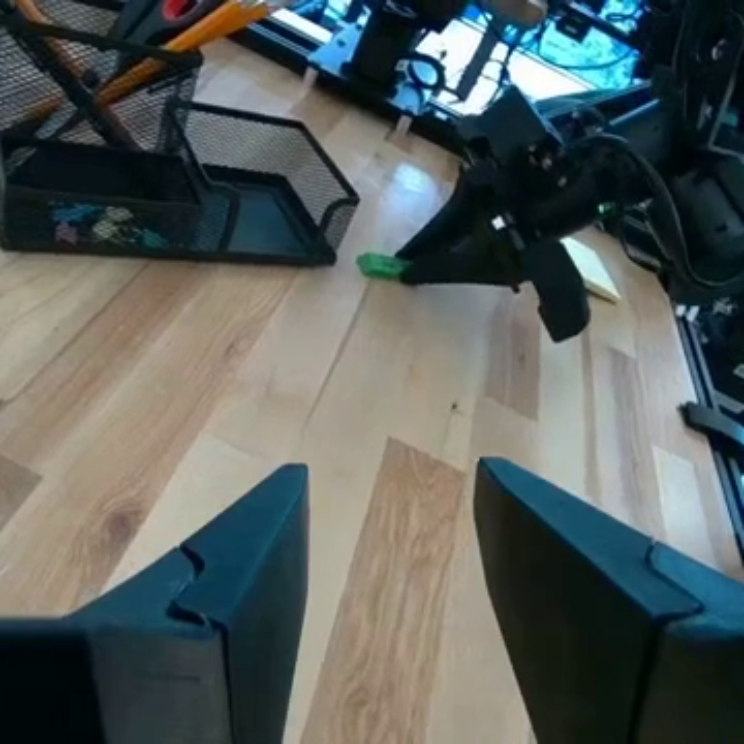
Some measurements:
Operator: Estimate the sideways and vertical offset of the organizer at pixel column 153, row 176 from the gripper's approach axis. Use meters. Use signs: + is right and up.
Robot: -0.126, 0.031
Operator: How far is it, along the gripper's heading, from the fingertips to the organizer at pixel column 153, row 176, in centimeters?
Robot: 34.2
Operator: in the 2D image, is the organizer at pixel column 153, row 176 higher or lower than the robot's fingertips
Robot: higher
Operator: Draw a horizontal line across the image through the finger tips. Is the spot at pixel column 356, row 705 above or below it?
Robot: below
